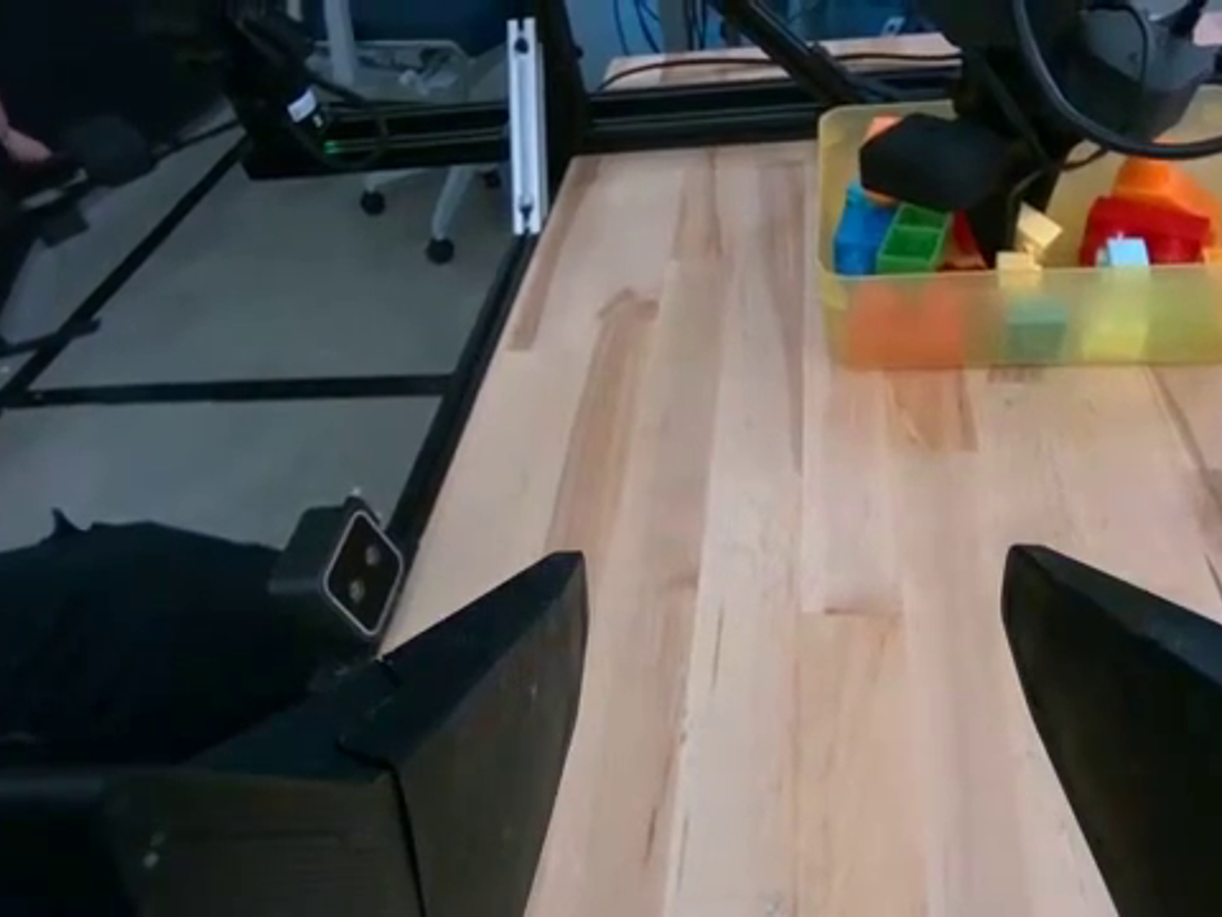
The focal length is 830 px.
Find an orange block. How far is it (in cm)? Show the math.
Position in the image: (1151, 182)
Edge pixels: (1120, 168), (1221, 216)
Apparent size = sqrt((1221 - 1120)**2 + (216 - 168)**2) = 112 px
Real size ~ 6.3 cm
Distance = focal length * real size / apparent size = 830 * 6.3 / 112 = 46.7 cm
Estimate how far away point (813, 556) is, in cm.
37.7
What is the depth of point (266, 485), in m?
1.656
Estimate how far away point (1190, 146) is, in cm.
36.7
